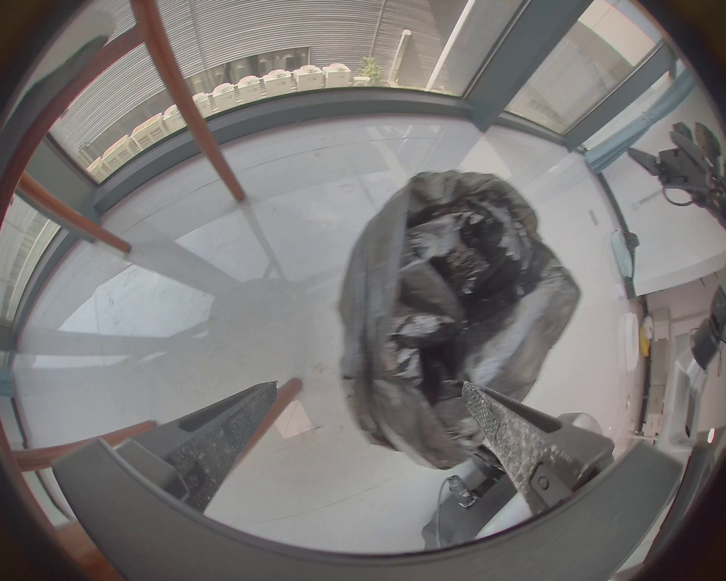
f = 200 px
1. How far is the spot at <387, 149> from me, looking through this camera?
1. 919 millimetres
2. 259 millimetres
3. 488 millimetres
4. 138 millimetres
3
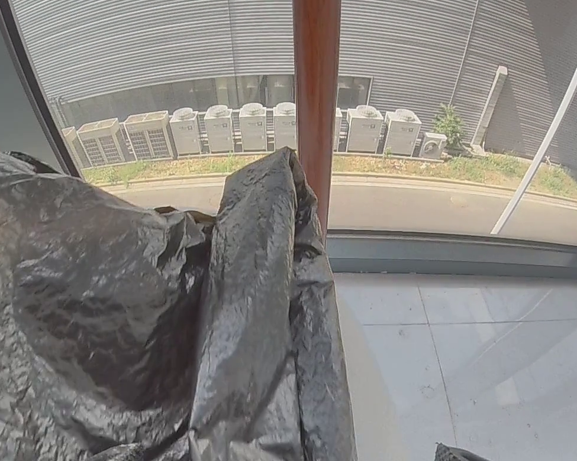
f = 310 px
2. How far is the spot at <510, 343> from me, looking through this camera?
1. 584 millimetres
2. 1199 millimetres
1
